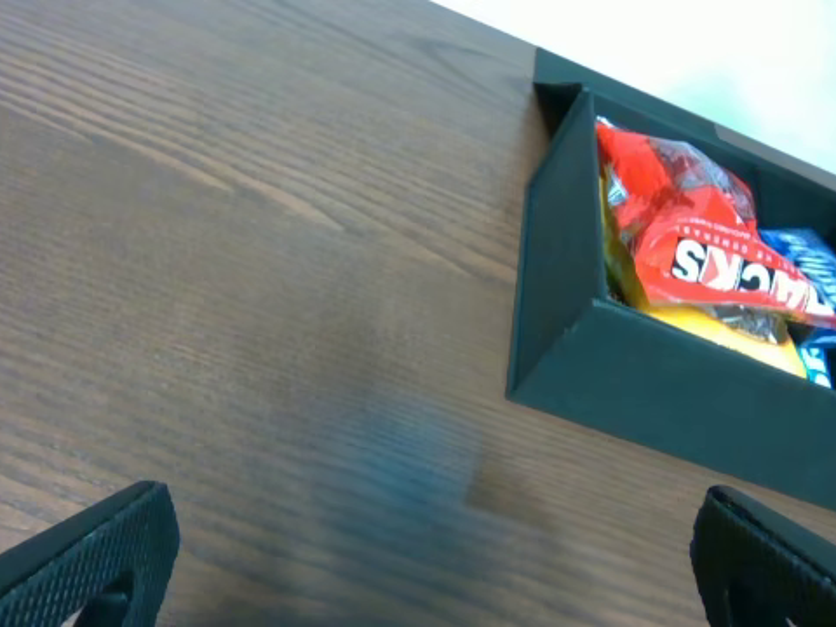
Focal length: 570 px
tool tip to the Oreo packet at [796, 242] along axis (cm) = 25.1
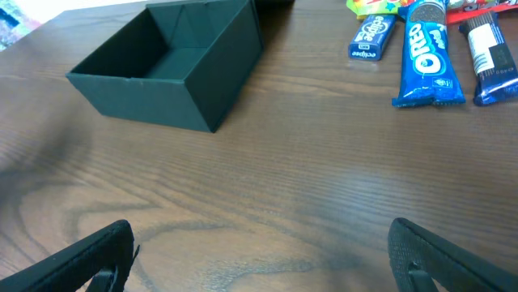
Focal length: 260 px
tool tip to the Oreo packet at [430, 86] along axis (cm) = 17.2
